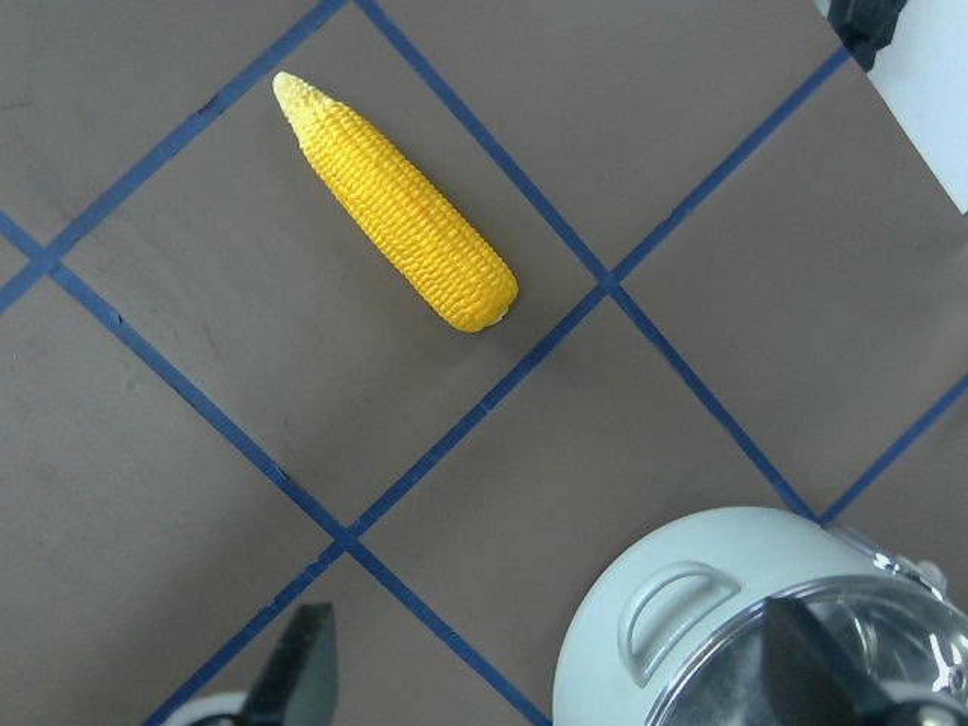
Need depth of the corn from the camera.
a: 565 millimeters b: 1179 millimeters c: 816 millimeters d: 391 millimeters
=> d
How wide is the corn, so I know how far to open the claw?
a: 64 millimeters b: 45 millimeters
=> b
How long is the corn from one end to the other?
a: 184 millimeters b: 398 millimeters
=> a
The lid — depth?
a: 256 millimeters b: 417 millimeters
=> b
